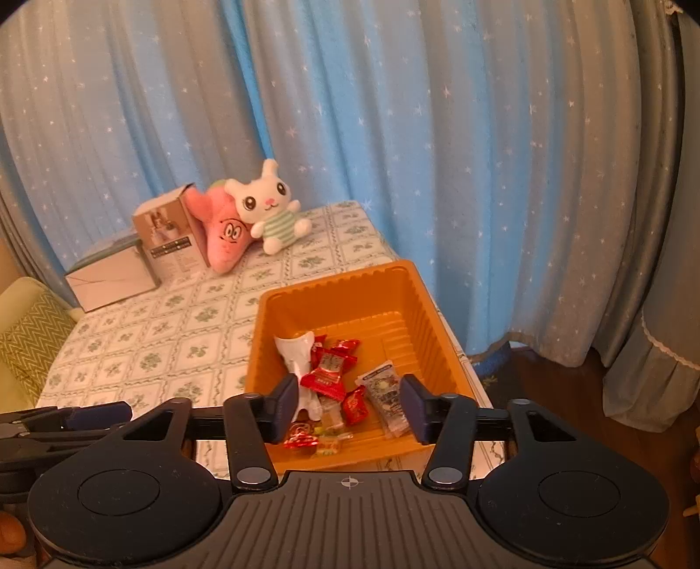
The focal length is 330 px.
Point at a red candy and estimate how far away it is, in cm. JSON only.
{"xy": [355, 412], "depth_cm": 32.4}
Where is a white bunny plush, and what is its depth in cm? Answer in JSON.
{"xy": [266, 204], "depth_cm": 62.2}
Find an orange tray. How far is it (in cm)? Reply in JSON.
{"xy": [383, 305], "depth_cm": 45.5}
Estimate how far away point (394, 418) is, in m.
0.305
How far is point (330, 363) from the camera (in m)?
0.362
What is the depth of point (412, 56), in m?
0.620
